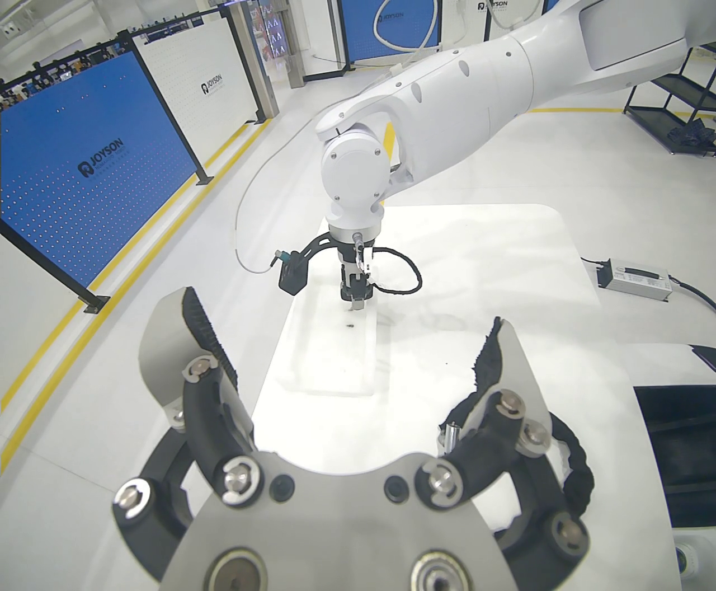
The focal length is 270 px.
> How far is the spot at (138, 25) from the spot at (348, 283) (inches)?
129.7
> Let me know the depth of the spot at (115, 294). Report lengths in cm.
173.9
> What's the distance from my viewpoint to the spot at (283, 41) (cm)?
373.2
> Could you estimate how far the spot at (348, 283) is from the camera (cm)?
41.4
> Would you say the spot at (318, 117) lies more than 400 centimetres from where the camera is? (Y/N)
N
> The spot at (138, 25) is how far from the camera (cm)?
199.3
